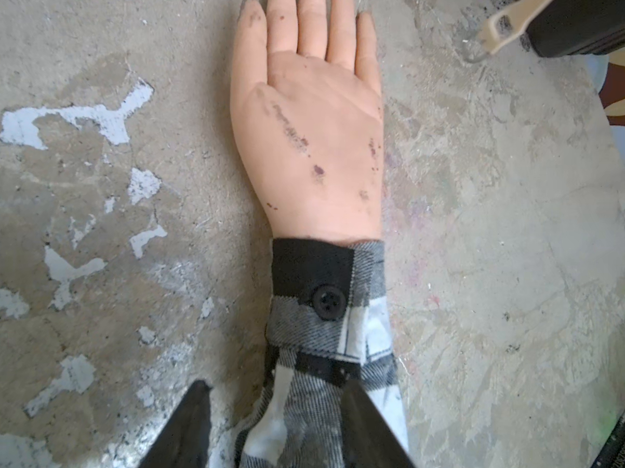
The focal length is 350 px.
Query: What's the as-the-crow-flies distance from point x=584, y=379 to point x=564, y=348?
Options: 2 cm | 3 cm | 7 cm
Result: 3 cm
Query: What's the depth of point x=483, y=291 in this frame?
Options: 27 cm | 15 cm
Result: 27 cm
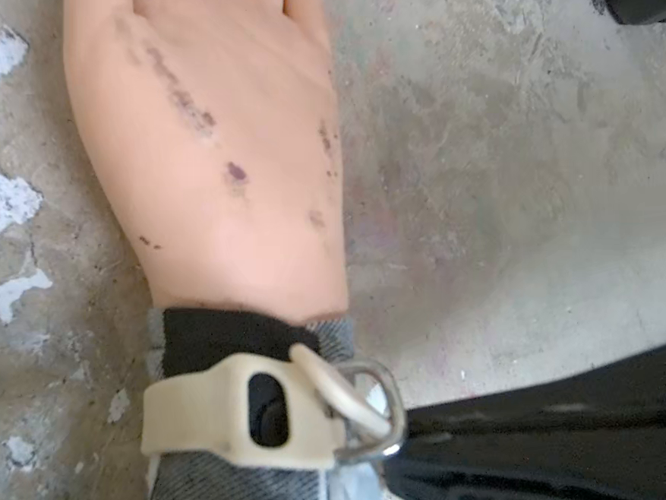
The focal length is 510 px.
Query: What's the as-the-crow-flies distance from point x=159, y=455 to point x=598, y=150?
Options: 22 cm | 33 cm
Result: 33 cm
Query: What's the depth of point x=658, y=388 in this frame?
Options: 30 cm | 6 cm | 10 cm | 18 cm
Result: 10 cm
